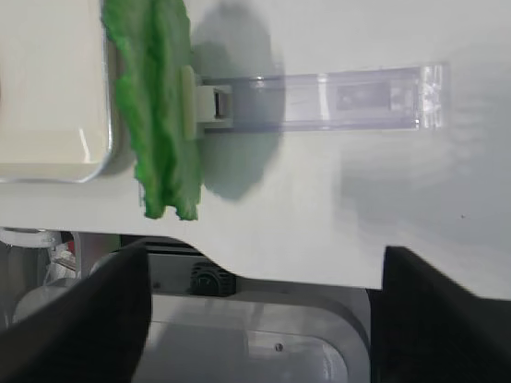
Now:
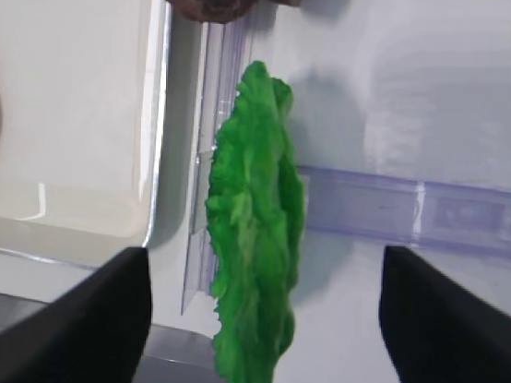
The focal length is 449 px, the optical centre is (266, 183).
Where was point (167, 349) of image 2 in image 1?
[184, 318]
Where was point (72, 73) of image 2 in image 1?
[45, 38]
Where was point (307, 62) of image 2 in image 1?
out of view
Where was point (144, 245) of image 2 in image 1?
[107, 158]
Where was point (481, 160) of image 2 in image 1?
[364, 48]
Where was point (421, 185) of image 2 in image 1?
[322, 77]
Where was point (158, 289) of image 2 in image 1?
[130, 204]
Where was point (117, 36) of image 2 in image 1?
[74, 3]
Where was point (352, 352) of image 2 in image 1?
[290, 232]
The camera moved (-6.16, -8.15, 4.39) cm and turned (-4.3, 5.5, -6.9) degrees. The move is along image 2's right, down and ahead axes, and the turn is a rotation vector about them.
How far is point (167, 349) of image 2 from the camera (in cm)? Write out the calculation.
Match in image 1: (184, 318)
Lens distortion: small
Corrected for the turn = (184, 318) rotated by (4.3, -5.5, 6.9) degrees = (127, 271)
Disparity in y = 271 - 349 = -78 px
Pixels from centre = 271 - 183 = 88 px
Depth = (focal length * move down - pixels from centre * move ahead) / disparity = (449 * (-8.15) - 88 * 4.39) / (-78) = (-3659.35 - 386.32) / (-78) = -4045.67 / (-78) = 51.9 cm
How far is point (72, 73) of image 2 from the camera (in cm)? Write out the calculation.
Match in image 1: (45, 38)
Lens distortion: small
Corrected for the turn = (45, 38) rotated by (4.3, -5.5, 6.9) degrees = (4, -40)
Disparity in y = -40 - 73 = -113 px
Pixels from centre = -40 - 183 = -223 px
Depth = (focal length * move down - pixels from centre * move ahead) / disparity = (449 * (-8.15) - (-223) * 4.39) / (-113) = (-3659.35 - (-978.97)) / (-113) = -2680.38 / (-113) = 23.7 cm
